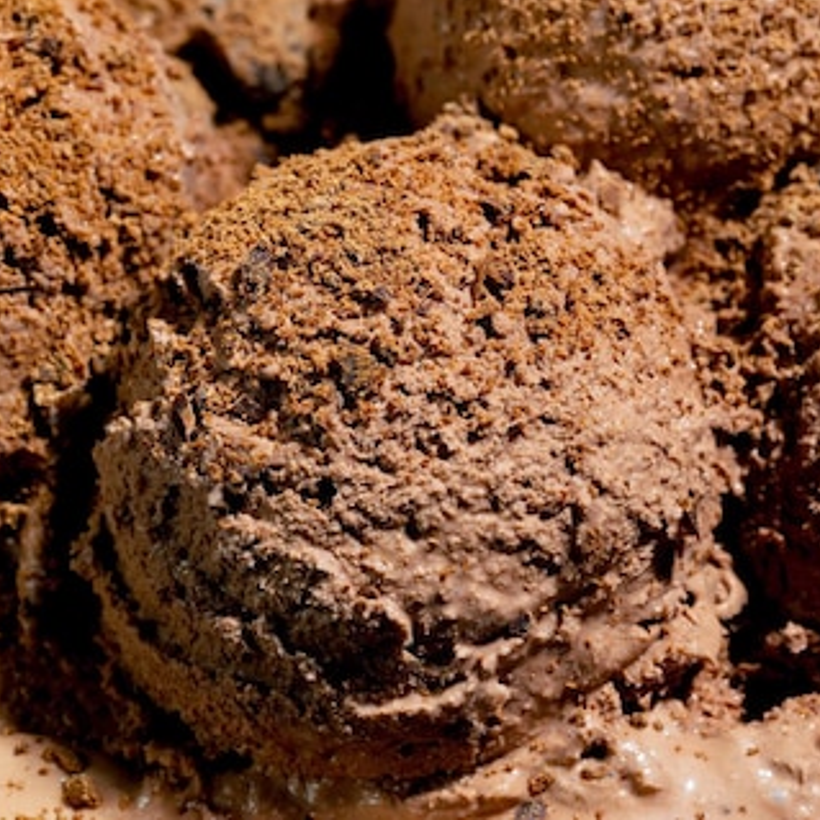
* **deeper of the scoop of chocolate ice cream at pixel 399,461 and point 417,86:** point 417,86
* **distance camera to point 217,260:** 19.5 centimetres
* **point 654,160 z distance from camera:** 21.1 centimetres
* **dist the scoop of chocolate ice cream at pixel 399,461 to point 217,260:** 2.4 centimetres
* **straight-line distance point 710,168 to point 654,160:** 0.5 centimetres
